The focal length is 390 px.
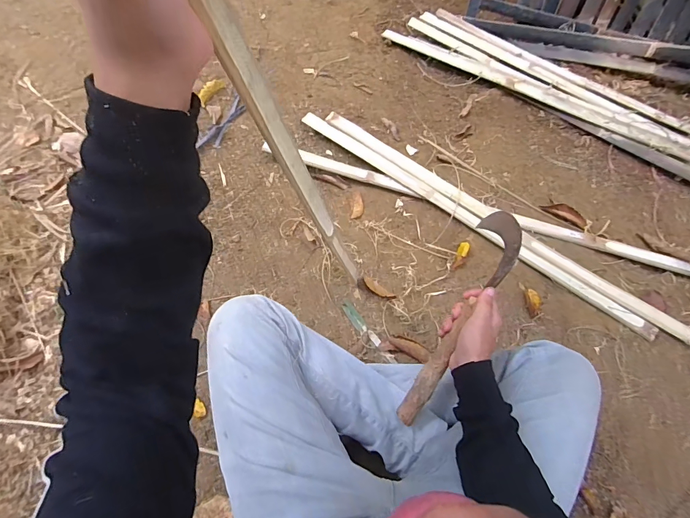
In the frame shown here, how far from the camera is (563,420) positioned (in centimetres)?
51.7

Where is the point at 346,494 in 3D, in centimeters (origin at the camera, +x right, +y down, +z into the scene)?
(0.2, 29.1, 48.8)

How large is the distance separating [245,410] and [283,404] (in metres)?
0.050

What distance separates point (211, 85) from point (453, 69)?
684 millimetres

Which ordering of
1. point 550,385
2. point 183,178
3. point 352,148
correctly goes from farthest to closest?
point 352,148
point 550,385
point 183,178

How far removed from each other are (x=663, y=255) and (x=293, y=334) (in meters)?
0.783

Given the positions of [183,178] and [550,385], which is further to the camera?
[550,385]

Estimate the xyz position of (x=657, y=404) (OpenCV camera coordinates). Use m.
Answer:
(0.569, 0.265, 0.718)

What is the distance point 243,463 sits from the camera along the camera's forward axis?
0.503 meters

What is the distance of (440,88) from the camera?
114.2 centimetres

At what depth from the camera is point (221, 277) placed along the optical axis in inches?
33.10

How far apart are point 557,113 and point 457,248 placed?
52.4 cm

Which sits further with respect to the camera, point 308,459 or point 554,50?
point 554,50

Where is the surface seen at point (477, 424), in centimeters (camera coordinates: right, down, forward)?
(17.1, 21.4, 51.0)

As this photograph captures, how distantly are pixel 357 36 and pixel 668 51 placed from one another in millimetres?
861

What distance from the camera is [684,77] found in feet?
3.516

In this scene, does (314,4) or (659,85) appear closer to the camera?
(659,85)

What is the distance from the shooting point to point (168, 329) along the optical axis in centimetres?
26.5

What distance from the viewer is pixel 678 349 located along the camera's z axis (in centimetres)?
74.9

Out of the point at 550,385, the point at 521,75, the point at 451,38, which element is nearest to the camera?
the point at 550,385

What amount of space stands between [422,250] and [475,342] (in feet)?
1.177

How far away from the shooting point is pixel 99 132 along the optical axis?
0.200 metres

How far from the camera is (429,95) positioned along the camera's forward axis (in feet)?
3.673
